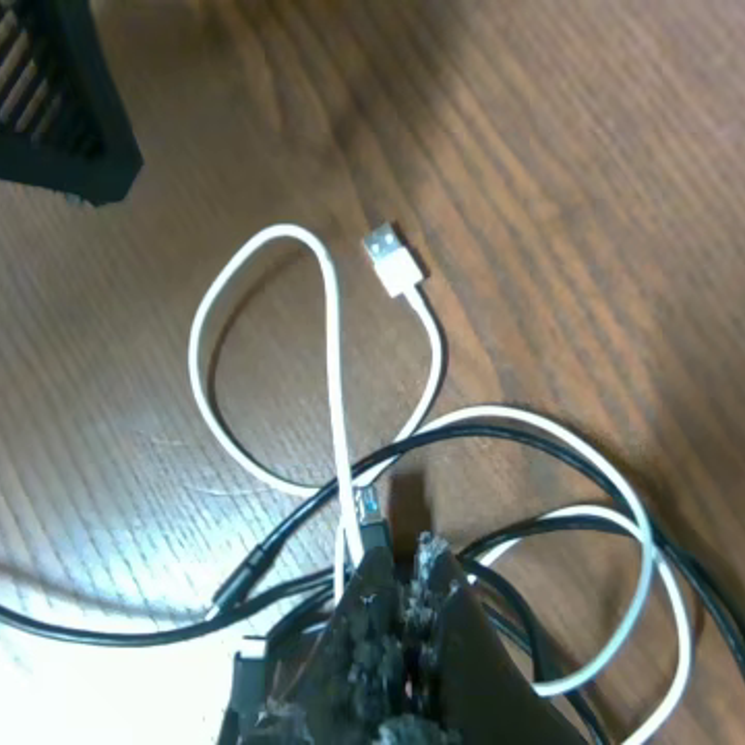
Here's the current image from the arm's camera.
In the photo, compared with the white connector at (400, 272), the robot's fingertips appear lower.
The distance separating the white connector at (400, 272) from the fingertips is 171 mm.
